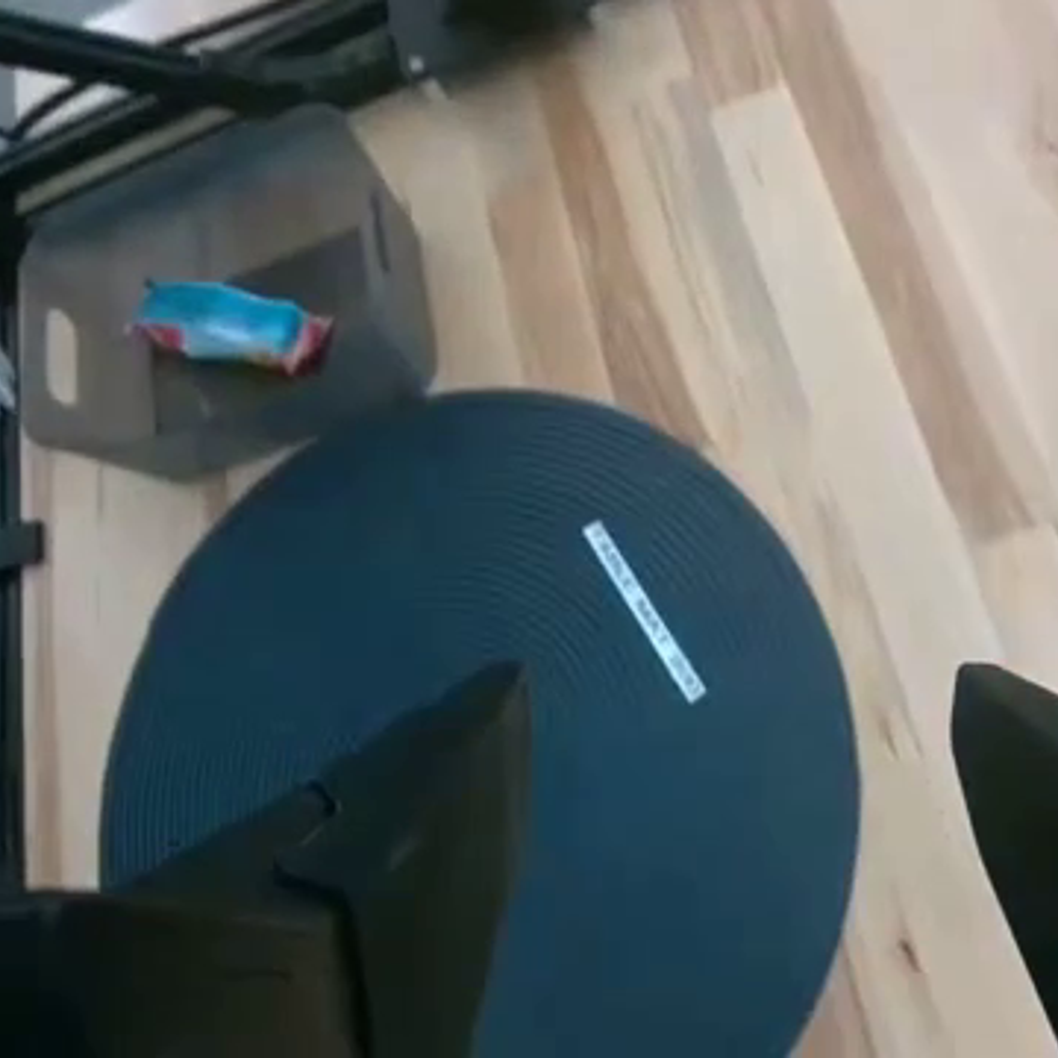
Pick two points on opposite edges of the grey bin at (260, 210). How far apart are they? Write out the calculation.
Physical size ~ 17.8 cm
Edges: (156, 159), (264, 451)
Size in pixels = sqrt((264 - 156)**2 + (451 - 159)**2) = 311 px
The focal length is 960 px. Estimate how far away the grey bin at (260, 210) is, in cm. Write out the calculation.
Distance from the camera = focal length * physical size / size in pixels = 960 * 17.8 / 311 = 54.9 cm
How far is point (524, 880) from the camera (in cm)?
41.8
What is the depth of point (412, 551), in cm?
48.0
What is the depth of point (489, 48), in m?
0.547
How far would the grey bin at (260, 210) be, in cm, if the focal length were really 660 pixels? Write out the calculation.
Distance from the camera = focal length * physical size / size in pixels = 660 * 17.8 / 311 = 37.8 cm
